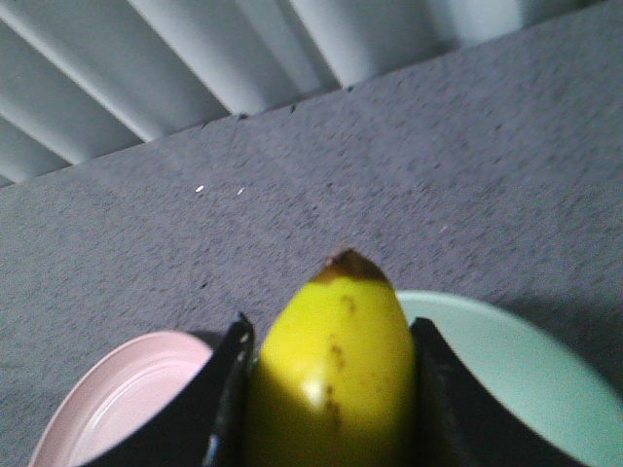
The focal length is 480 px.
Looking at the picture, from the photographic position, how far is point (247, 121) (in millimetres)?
514

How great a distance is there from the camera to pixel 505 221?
307mm

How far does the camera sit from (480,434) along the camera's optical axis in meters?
0.070

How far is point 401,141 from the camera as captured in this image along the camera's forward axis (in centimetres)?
38.7

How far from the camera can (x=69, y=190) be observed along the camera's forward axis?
2.116 feet

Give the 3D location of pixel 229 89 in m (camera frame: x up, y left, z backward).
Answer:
(0.143, 0.092, -0.508)

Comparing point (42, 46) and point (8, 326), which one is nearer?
point (42, 46)

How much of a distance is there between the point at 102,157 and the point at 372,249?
0.456 meters

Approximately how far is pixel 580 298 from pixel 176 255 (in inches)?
13.37

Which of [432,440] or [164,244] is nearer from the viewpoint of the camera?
[432,440]

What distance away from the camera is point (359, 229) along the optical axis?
0.362 m

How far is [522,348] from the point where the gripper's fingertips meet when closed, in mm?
105

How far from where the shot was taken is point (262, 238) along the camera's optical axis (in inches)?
16.08

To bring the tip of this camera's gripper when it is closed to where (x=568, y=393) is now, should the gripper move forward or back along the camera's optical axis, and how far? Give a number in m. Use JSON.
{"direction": "forward", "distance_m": 0.059}

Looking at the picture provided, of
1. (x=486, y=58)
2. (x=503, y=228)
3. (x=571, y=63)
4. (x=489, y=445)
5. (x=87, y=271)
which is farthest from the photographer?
(x=87, y=271)

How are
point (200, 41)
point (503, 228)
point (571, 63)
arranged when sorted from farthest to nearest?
point (200, 41)
point (571, 63)
point (503, 228)

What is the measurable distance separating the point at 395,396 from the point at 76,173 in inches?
26.62

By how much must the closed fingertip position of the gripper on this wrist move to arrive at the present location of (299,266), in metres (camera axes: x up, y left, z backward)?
(-0.002, 0.013, -0.255)

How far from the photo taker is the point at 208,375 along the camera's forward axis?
85 mm

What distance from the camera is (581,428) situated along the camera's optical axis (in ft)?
0.588

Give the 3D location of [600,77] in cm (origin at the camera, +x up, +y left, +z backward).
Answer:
(9.9, -19.3, -32.7)

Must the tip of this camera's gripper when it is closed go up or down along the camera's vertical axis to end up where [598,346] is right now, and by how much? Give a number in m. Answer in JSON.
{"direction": "down", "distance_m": 0.032}

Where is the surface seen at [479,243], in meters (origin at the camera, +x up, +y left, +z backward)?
(-0.013, -0.106, -0.308)

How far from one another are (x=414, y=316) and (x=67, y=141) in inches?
23.45

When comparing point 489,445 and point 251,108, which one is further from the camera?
point 251,108

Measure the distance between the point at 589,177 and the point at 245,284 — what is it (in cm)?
25.6

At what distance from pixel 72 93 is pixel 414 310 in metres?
0.555
